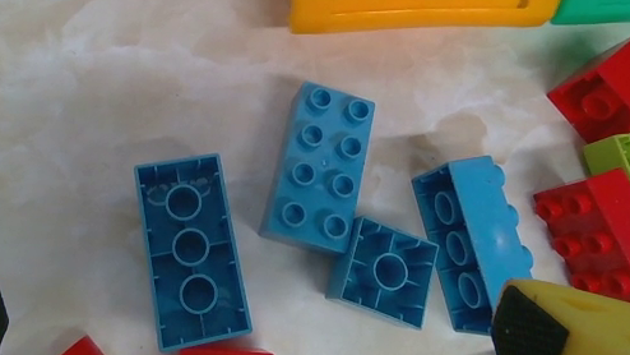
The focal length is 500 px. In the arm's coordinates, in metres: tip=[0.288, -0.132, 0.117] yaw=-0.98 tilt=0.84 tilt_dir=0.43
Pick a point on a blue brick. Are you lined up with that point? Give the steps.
Blue brick: pixel (198, 293)
Going straight down, the gripper lands at: (202, 306)
Error right in the image ≈ -0.002 m
Error up in the image ≈ 0.005 m
Image right, in the arm's axes = (cos(yaw), sin(yaw)) = (cos(-0.98), sin(-0.98)) = (0.557, -0.830)
Image up, in the arm's axes = (-sin(yaw), cos(yaw)) = (0.830, 0.557)
Move = error right · image right + error up · image up = -0.002 · (0.557, -0.830) + 0.005 · (0.830, 0.557) = (0.003, 0.004) m
New position = tip + move = (0.288, -0.132) + (0.003, 0.004) = (0.291, -0.128) m
Distance to move = √(0.003² + 0.004²) = 0.005 m
Lined up (within 0.02 m)? 0.005 < 0.02, so yes
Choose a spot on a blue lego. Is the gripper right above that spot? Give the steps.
Blue lego: pixel (315, 193)
Going straight down, the gripper lands at: (202, 306)
Error right in the image ≈ 0.041 m
Error up in the image ≈ 0.042 m
Image right, in the arm's axes = (cos(yaw), sin(yaw)) = (cos(-0.98), sin(-0.98)) = (0.557, -0.830)
Image up, in the arm's axes = (-sin(yaw), cos(yaw)) = (0.830, 0.557)
Move = error right · image right + error up · image up = 0.041 · (0.557, -0.830) + 0.042 · (0.830, 0.557) = (0.058, -0.011) m
New position = tip + move = (0.288, -0.132) + (0.058, -0.011) = (0.346, -0.143) m
Distance to move = √(0.058² + (-0.011)²) = 0.059 m
Lined up (within 0.02 m)? 0.059 ≥ 0.02, so no
